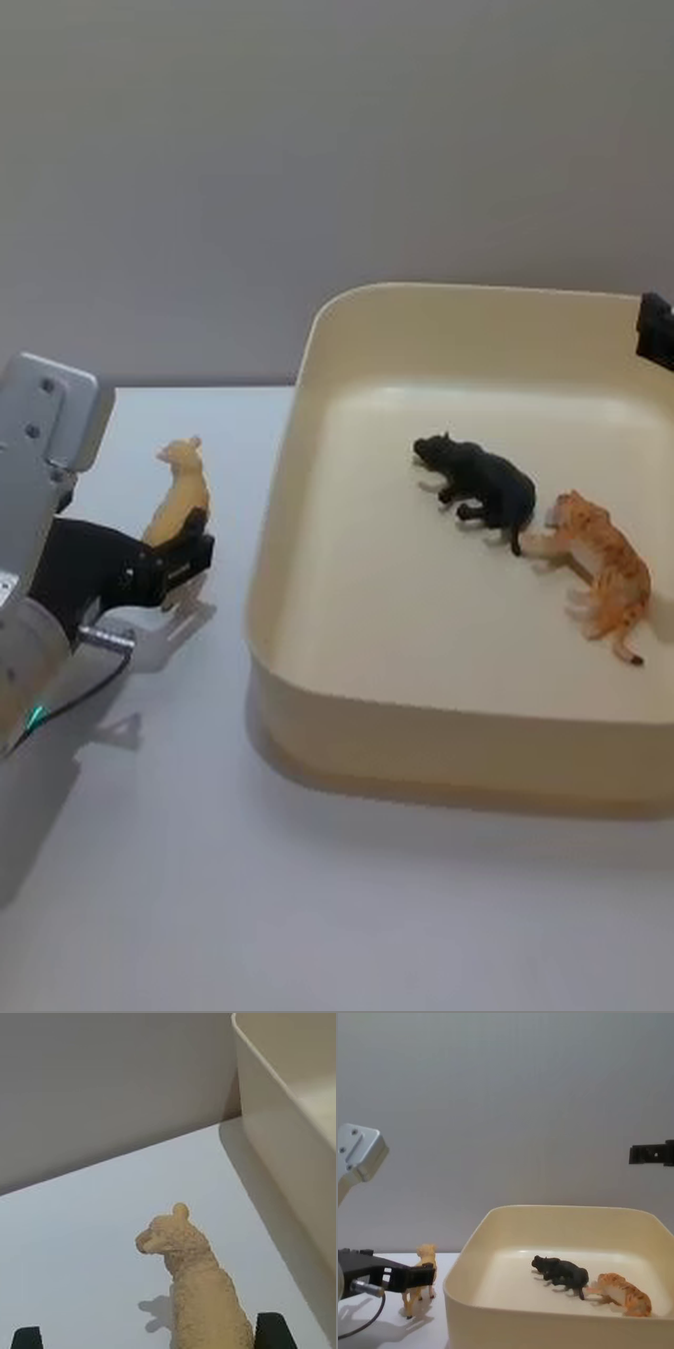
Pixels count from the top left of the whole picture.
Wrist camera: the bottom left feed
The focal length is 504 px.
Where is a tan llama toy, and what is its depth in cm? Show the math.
Position in the image: (206, 1336)
Edge pixels: (171, 1336), (245, 1317)
Span in the image = √((245 - 171)² + (1336 - 1317)²) = 76 px
Physical span ≈ 2.7 cm
Depth = focal length × physical span / span in the image = 504 × 2.7 / 76 = 17.9 cm
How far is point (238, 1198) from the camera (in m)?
0.289
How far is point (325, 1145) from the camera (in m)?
0.190
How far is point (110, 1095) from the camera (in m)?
0.306
